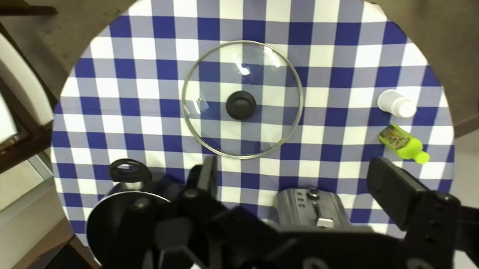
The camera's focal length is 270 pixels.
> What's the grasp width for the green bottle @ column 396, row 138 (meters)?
roughly 0.043 m
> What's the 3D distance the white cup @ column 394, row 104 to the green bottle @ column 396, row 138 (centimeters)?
The distance is about 6.9 cm.
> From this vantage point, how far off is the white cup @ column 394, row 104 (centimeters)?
The camera is 49.6 cm from the white cup @ column 394, row 104.
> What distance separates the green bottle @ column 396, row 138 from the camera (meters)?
I'd say 0.518 m.
